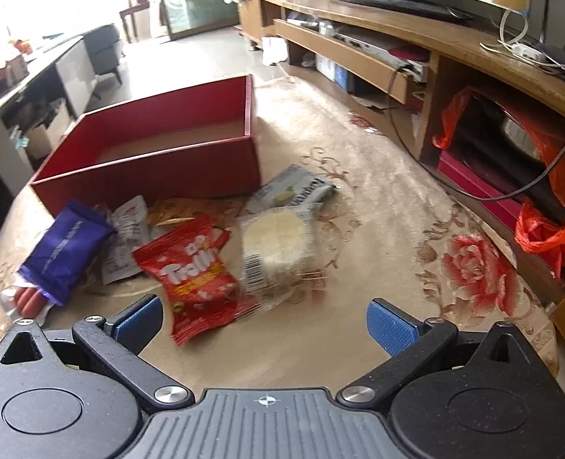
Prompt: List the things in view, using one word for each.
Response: Box, packets, tablecloth, gripper, desk, cable, bag

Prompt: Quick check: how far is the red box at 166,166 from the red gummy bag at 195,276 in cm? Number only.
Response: 11.8

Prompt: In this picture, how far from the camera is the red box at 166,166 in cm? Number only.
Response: 29.4

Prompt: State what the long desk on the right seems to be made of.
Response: Wood

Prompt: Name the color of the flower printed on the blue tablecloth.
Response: Red; the cloth is beige

